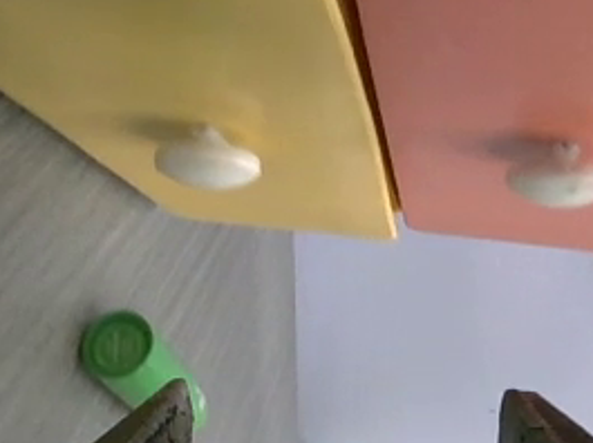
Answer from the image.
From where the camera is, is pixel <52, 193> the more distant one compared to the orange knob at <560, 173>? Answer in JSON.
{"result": true}
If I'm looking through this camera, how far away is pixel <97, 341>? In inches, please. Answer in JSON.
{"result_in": 8.9}
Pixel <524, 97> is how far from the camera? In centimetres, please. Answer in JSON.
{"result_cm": 14.5}
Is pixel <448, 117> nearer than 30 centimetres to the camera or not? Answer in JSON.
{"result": true}
